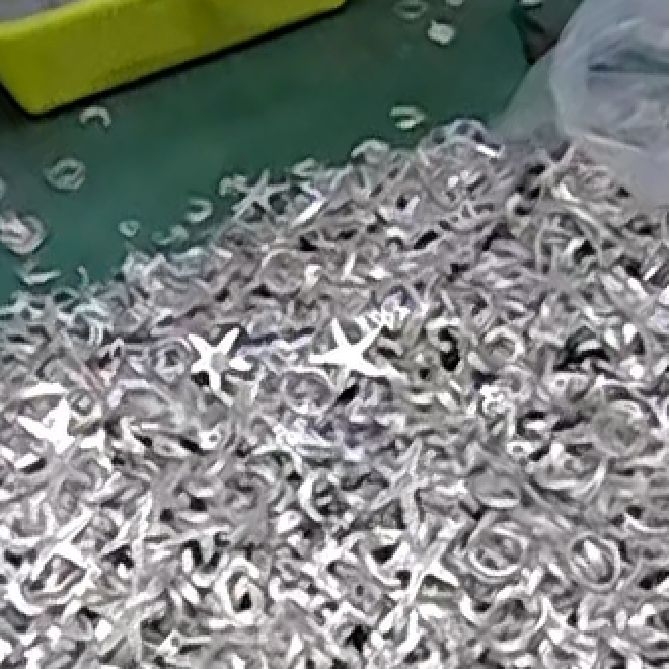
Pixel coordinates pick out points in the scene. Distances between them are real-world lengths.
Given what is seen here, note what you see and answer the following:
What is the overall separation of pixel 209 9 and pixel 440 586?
0.42 metres

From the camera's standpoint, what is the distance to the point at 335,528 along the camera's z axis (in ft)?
1.46

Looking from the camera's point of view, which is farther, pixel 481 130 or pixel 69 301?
pixel 481 130

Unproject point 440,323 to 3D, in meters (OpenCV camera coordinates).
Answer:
(0.042, -0.004, 0.493)

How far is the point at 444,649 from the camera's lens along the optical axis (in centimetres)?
41.4

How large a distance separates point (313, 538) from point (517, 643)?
0.08 m

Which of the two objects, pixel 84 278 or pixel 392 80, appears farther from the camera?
pixel 392 80

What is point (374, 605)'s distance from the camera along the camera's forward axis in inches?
16.76

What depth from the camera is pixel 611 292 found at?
1.608 ft

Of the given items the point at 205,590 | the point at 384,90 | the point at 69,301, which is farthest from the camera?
the point at 384,90

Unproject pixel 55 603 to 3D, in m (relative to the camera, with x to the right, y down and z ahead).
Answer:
(-0.094, 0.091, 0.424)

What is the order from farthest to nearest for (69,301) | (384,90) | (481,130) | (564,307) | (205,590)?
(384,90) > (481,130) > (69,301) > (564,307) > (205,590)

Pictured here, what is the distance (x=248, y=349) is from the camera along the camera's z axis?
506 millimetres

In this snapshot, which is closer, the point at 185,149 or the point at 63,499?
the point at 63,499

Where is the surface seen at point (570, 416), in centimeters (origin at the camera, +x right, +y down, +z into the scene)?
(8.9, 3.1, 46.3)

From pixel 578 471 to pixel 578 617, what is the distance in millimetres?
54

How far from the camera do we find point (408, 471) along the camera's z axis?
44.9 cm

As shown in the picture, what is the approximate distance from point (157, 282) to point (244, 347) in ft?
0.28

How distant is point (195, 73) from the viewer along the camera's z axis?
739 millimetres

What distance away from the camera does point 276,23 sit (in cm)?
75.8

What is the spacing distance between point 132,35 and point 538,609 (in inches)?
16.95

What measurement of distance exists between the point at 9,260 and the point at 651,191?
12.32 inches

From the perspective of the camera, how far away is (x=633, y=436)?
0.44 meters
